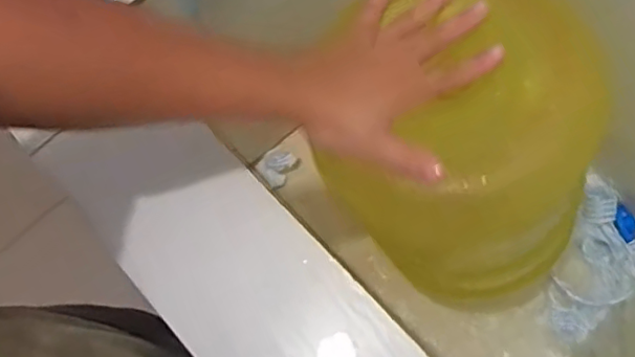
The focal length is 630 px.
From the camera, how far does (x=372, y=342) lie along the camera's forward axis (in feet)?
1.639

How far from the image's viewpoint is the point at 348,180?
50.8 cm

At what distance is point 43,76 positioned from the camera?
37.0cm

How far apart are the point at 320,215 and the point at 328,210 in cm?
1.4

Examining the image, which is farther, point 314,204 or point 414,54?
point 314,204

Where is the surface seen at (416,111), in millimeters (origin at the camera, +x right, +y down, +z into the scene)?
(77, -52, 478)

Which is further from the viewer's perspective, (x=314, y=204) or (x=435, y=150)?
(x=314, y=204)

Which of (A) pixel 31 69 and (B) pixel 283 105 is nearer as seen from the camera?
(A) pixel 31 69

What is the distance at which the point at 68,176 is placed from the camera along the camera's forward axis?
0.600m

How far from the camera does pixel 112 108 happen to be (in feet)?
1.317

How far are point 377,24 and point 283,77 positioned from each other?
11.0 centimetres

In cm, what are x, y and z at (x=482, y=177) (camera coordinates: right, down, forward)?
(12.6, -0.1, 46.8)

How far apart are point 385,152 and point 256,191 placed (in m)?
0.136

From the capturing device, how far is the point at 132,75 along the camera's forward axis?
0.387 metres

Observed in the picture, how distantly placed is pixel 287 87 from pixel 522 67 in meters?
0.184

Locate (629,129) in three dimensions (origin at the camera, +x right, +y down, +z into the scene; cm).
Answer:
(47.4, -7.4, 90.6)

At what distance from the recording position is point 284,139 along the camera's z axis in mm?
994

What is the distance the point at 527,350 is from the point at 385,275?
223 mm

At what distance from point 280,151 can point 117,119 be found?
22.48 inches

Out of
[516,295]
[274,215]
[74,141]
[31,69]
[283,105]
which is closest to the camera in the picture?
[31,69]

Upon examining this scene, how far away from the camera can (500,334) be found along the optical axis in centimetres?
86.6

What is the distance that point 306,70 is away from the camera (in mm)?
471

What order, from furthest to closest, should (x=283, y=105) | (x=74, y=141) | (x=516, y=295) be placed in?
(x=516, y=295), (x=74, y=141), (x=283, y=105)
